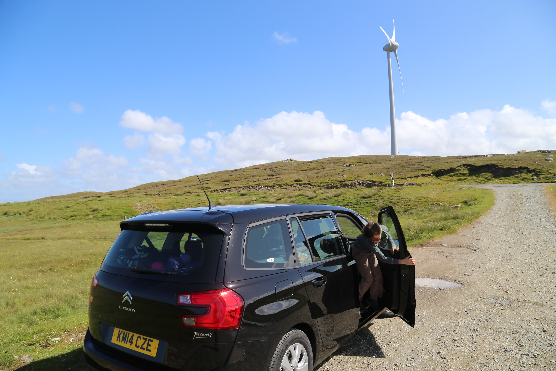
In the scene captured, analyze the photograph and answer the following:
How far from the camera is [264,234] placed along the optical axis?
2.94 meters

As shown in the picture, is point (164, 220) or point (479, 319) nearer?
point (164, 220)

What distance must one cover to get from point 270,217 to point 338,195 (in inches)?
1212

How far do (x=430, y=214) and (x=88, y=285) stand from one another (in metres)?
18.2

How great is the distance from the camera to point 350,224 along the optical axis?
4750mm

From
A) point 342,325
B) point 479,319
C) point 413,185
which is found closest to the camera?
point 342,325

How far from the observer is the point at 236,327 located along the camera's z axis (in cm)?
233

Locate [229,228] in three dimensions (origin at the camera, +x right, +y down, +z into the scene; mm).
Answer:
(-400, 355, 2627)

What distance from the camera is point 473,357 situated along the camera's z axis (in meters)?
3.72

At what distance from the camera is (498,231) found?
12.5 meters

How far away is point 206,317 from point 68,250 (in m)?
15.2

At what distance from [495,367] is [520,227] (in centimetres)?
1210

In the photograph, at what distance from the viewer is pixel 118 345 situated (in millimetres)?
2662

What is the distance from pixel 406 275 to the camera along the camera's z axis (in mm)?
3779

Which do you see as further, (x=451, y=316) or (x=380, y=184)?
(x=380, y=184)

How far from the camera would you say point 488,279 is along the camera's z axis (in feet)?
22.1

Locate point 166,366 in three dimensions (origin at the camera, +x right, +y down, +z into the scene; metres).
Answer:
(-0.83, 1.34, 2.38)

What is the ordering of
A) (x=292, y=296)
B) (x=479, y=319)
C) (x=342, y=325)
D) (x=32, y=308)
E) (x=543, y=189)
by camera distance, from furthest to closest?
(x=543, y=189) > (x=32, y=308) > (x=479, y=319) > (x=342, y=325) > (x=292, y=296)

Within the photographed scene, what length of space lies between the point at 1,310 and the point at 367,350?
6.82 m

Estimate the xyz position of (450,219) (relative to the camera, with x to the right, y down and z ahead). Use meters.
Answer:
(8.86, 1.76, 16.56)

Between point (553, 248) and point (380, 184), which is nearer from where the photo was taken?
point (553, 248)

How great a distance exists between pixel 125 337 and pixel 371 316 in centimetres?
283

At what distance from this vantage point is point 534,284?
615 centimetres
